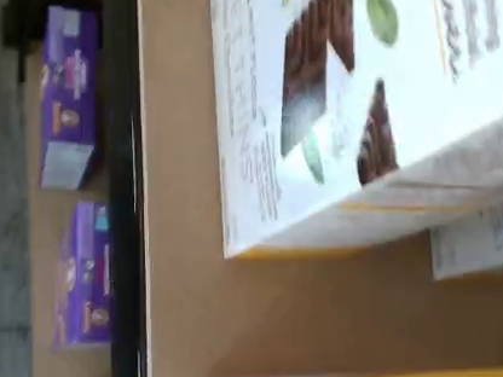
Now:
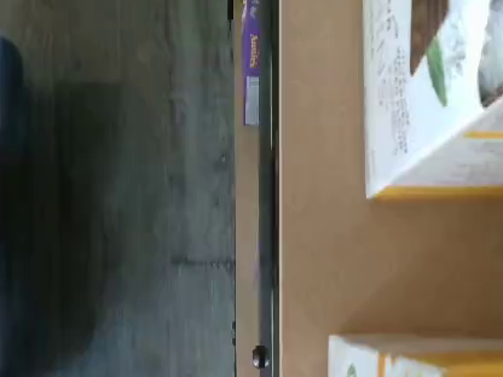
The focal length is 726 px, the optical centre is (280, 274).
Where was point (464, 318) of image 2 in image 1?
[310, 361]
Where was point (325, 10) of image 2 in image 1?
[183, 94]
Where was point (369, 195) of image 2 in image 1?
[228, 254]
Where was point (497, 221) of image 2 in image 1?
[332, 278]
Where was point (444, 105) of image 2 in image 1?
[320, 183]
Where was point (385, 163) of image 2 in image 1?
[249, 227]
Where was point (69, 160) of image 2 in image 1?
out of view
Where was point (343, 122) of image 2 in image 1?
[203, 192]
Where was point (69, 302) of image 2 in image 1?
out of view
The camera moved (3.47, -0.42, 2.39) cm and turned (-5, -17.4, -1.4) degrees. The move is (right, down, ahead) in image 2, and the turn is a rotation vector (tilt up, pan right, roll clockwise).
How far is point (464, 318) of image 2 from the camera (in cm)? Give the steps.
In image 1: (310, 361)
Lens distortion: small
Corrected for the turn = (310, 361) rotated by (5, 17.4, 1.4) degrees = (538, 304)
Disparity in x = 538 - 464 = 74 px
Pixels from centre = 538 - 280 = 258 px
Depth = (focal length · move right - pixels from centre · move ahead) / disparity = (726 · 3.47 - 258 · 2.39) / 74 = (2519.22 - 616.62) / 74 = 1902.6 / 74 = 25.7 cm
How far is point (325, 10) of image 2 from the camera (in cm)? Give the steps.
In image 1: (183, 94)
Lens distortion: small
Corrected for the turn = (183, 94) rotated by (5, 17.4, 1.4) degrees = (411, 23)
Disparity in x = 411 - 325 = 86 px
Pixels from centre = 411 - 280 = 131 px
Depth = (focal length · move right - pixels from centre · move ahead) / disparity = (726 · 3.47 - 131 · 2.39) / 86 = (2519.22 - 313.09) / 86 = 2206.13 / 86 = 25.7 cm
